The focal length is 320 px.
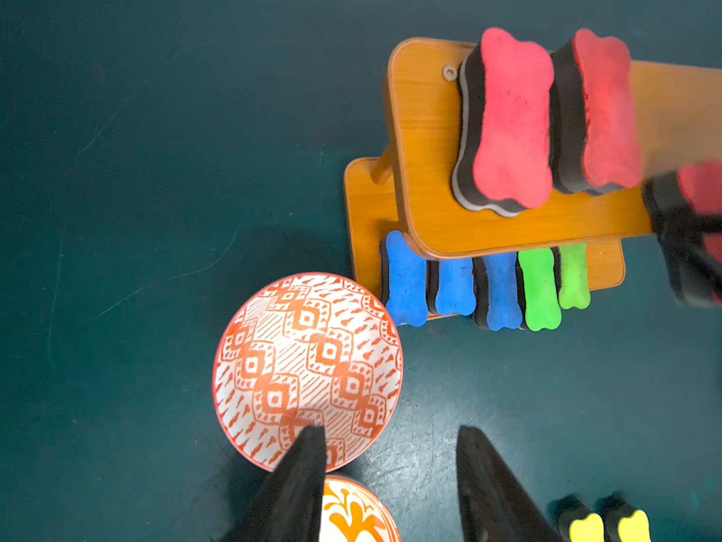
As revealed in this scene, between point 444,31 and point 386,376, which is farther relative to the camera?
point 444,31

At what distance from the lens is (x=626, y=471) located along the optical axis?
0.31 meters

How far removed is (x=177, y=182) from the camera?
0.25 meters

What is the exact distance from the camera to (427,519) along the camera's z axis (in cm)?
27.0

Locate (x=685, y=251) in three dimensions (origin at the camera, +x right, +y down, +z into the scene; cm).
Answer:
(16.0, -0.9, 14.3)

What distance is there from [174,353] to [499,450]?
0.28 metres

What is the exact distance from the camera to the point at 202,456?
0.24m

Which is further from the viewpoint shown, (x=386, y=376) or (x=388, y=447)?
(x=388, y=447)

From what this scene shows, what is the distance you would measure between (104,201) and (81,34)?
11.6cm

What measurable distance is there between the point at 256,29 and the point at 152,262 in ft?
0.64

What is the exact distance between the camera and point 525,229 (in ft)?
0.48

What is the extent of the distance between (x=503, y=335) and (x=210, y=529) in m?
0.27

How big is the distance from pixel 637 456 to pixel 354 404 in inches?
12.54

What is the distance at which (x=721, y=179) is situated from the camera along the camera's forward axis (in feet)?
0.48

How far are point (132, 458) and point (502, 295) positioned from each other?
29.0 cm

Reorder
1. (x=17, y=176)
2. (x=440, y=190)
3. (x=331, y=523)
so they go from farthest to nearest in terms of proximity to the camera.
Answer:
(x=17, y=176)
(x=331, y=523)
(x=440, y=190)

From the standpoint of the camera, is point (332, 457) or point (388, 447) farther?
point (388, 447)

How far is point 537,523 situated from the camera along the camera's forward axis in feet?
0.20

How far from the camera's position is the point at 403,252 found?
0.25m

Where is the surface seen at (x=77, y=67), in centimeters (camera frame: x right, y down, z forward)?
(-20.0, -13.6, 24.7)

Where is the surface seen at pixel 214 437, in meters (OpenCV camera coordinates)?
(-0.103, 0.112, 0.246)

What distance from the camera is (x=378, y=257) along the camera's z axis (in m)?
0.27

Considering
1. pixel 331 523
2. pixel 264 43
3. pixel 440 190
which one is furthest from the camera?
pixel 264 43
